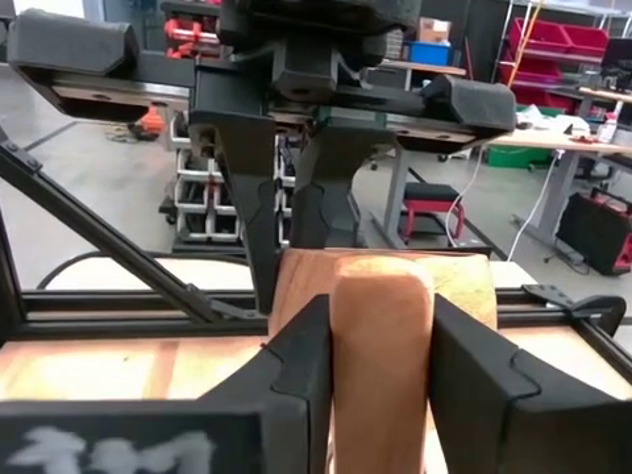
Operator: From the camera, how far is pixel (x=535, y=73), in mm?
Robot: 4330 mm.
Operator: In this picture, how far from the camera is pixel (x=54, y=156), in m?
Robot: 3.482 m.
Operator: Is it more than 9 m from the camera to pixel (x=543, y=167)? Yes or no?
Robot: No.
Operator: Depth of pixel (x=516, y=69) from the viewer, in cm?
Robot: 423.0 cm.
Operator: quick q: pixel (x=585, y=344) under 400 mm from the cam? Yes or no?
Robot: No.
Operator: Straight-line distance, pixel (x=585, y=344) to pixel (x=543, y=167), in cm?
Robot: 454.9 cm.
